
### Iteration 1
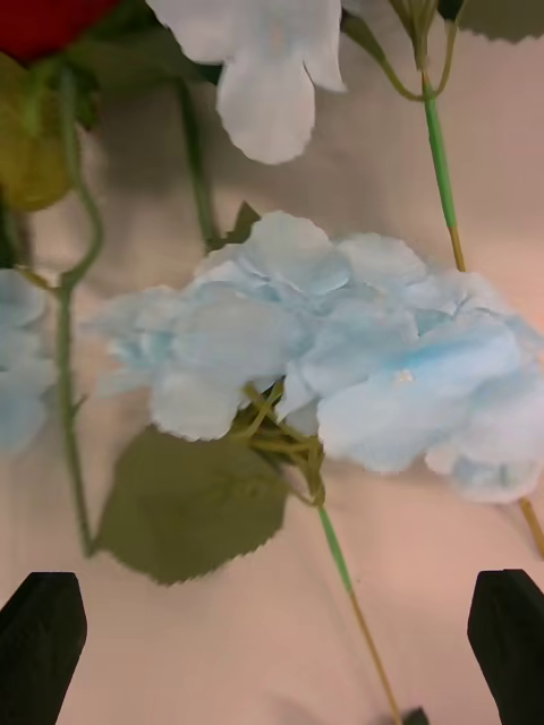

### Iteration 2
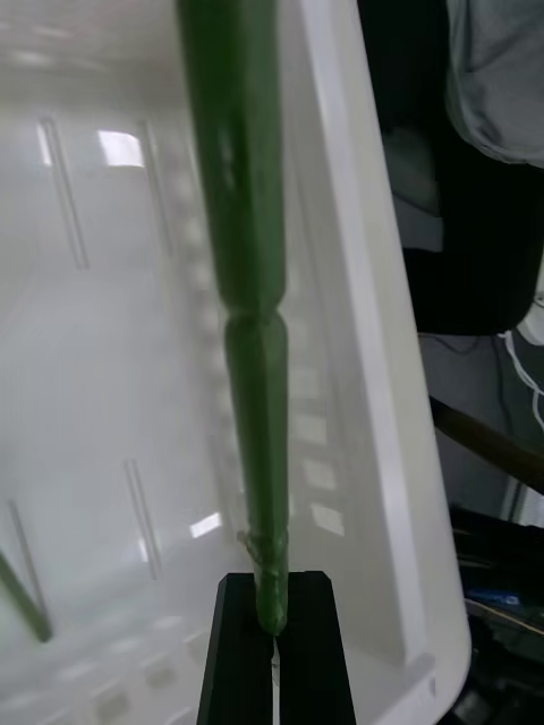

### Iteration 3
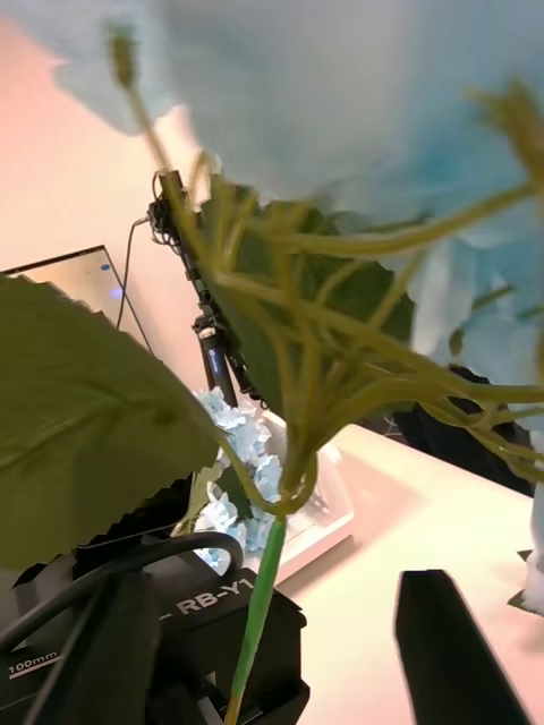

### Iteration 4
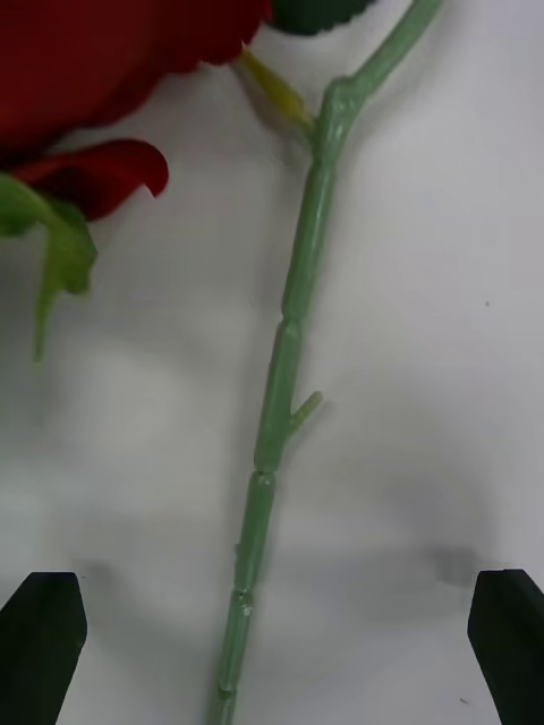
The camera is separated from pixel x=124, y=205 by 90 mm.
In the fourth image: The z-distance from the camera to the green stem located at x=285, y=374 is 94 mm.
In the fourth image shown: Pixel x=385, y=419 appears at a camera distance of 98 mm.
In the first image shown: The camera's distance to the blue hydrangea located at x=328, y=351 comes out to 119 mm.
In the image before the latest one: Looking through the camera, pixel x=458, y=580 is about 474 mm away.
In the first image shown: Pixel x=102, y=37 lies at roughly 148 mm from the camera.
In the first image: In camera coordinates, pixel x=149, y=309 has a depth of 144 mm.
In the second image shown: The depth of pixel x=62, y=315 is 220 mm.
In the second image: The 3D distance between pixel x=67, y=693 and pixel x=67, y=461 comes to 116 mm.
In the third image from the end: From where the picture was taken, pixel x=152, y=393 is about 244 mm away.
